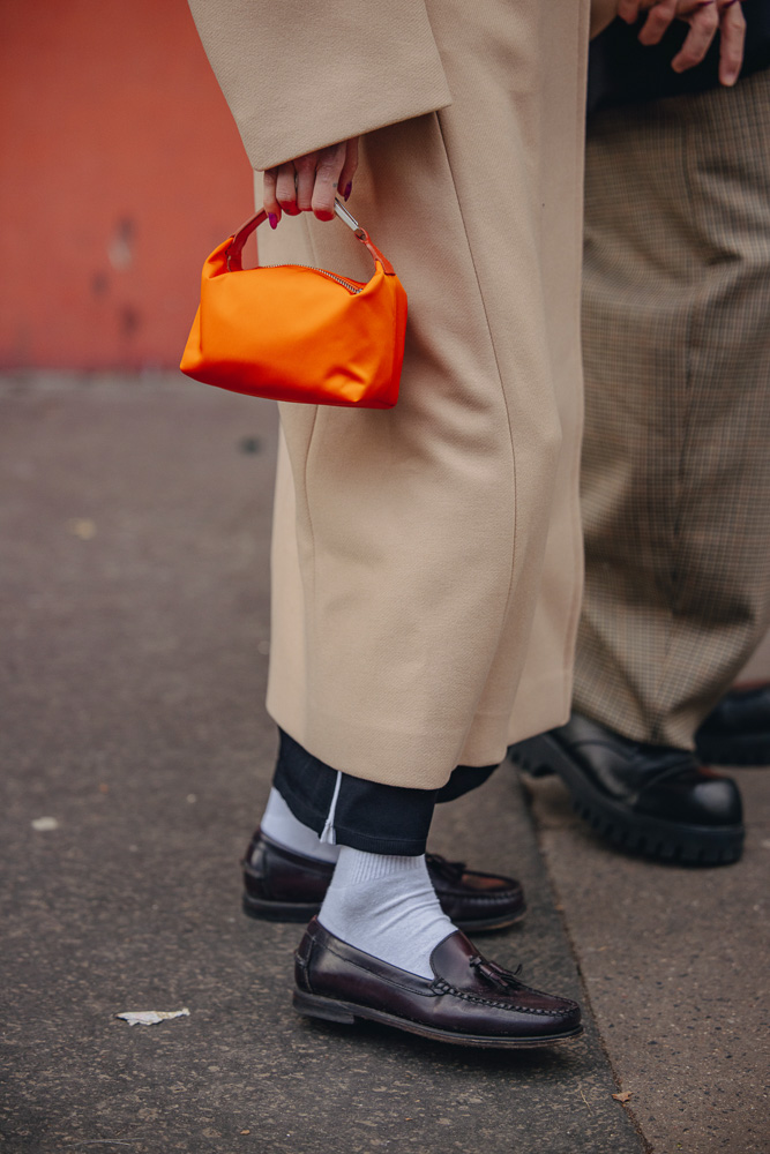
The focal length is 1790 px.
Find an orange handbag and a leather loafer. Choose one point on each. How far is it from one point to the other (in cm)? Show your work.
Orange handbag: pixel (299, 328), depth ≈ 151.8 cm
Leather loafer: pixel (428, 1001), depth ≈ 165.2 cm
Gap across the image ≈ 61.3 cm
Depth gap = 165.2 - 151.8 = 13.4 cm
Straight-line distance = √(gap across the image² + depth gap²) = √(61.3² + 13.4²) = 62.7 cm
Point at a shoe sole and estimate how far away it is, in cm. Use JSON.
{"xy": [416, 1027], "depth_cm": 165.5}
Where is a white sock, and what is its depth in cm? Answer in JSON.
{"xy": [386, 908], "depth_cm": 169.9}
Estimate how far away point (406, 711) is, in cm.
162.9
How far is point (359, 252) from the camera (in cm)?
164.4
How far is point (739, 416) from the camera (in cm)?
201.7
